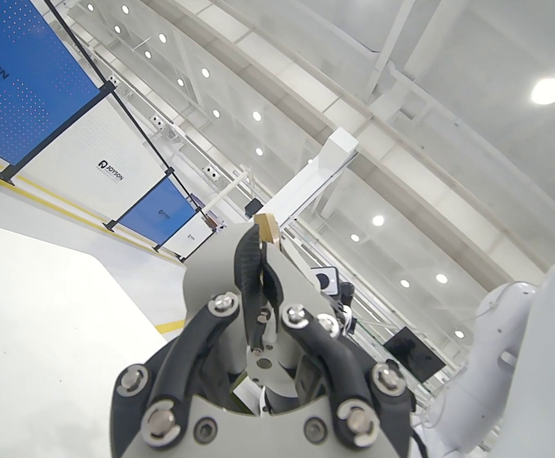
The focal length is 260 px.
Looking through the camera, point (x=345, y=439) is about 0.06 m away.
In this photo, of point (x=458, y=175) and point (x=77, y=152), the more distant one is point (x=458, y=175).
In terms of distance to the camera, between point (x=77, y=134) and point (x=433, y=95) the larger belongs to point (x=433, y=95).
